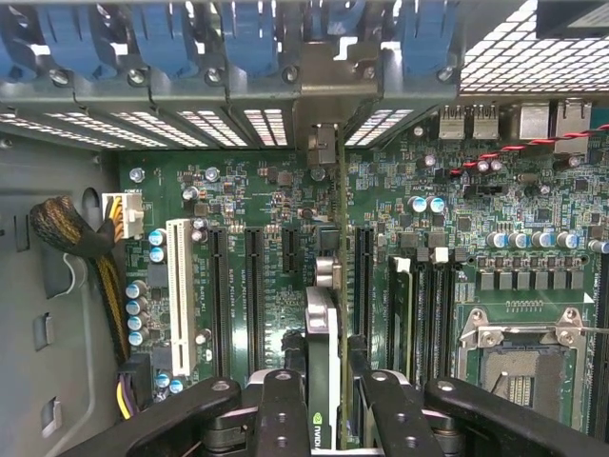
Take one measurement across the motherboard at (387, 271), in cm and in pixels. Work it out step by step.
Physical span ≈ 27.4 cm
Opposite edges: (126, 256), (600, 284)
Apparent span = √((600 - 126)² + (284 - 256)²) = 475 px
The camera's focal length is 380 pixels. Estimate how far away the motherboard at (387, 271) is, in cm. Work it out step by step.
Distance from the camera = focal length × physical span / apparent span = 380 × 27.4 / 475 = 21.9 cm
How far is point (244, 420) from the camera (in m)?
0.091
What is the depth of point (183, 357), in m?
0.206
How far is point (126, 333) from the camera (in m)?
0.211
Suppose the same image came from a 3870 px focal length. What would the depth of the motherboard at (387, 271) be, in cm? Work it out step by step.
Distance from the camera = focal length × physical span / apparent span = 3870 × 27.4 / 475 = 223.2 cm
